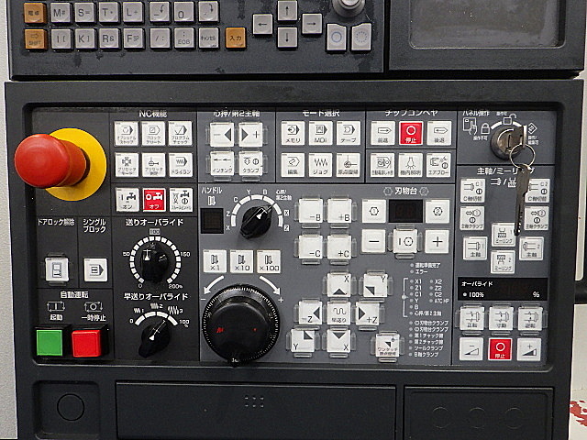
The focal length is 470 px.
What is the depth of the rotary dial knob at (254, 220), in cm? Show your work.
Edges: (256, 206), (256, 238)
Actual size: about 2.5 cm
Size in pixels = 238 - 206 = 32 px
Distance = focal length * actual size / size in pixels = 470 * 2.5 / 32 = 36.7 cm
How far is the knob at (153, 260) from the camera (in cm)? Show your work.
Edges: (154, 243), (154, 283)
Actual size: about 3.2 cm
Size in pixels = 283 - 243 = 40 px
Distance = focal length * actual size / size in pixels = 470 * 3.2 / 40 = 37.6 cm
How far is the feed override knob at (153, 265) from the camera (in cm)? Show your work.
Edges: (154, 242), (154, 283)
Actual size: about 3.3 cm
Size in pixels = 283 - 242 = 41 px
Distance = focal length * actual size / size in pixels = 470 * 3.3 / 41 = 37.8 cm
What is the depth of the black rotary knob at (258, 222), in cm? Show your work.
Edges: (256, 206), (256, 238)
Actual size: about 2.5 cm
Size in pixels = 238 - 206 = 32 px
Distance = focal length * actual size / size in pixels = 470 * 2.5 / 32 = 36.7 cm
